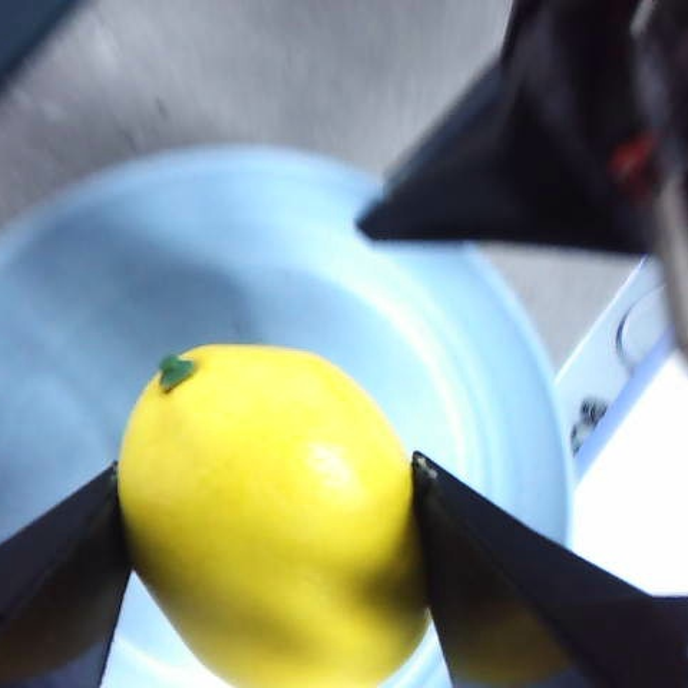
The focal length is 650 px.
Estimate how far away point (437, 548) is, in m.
0.109
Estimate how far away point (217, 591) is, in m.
0.103
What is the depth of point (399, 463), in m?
0.114
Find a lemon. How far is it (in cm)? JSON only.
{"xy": [271, 518], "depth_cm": 9.9}
